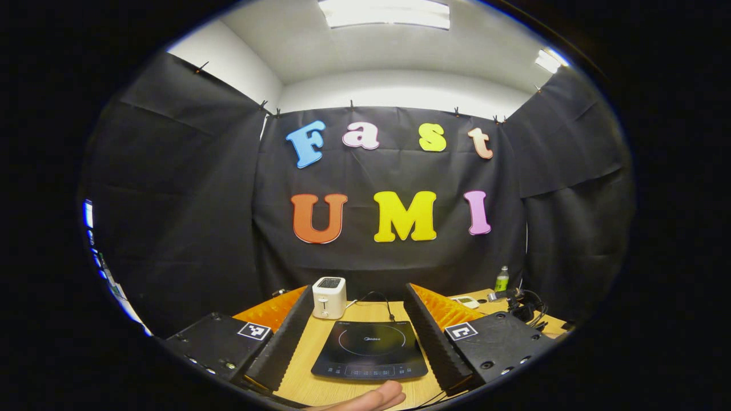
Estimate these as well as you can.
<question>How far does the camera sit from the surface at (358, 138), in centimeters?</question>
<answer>104.6 cm</answer>
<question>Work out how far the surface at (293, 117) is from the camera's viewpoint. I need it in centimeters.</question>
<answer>110.1 cm</answer>
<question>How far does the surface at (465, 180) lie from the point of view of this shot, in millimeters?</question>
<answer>946 mm</answer>
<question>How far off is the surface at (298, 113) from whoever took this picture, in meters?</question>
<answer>1.107 m</answer>
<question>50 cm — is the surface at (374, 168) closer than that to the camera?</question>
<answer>No</answer>
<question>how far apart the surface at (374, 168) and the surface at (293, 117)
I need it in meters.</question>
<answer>0.761 m</answer>
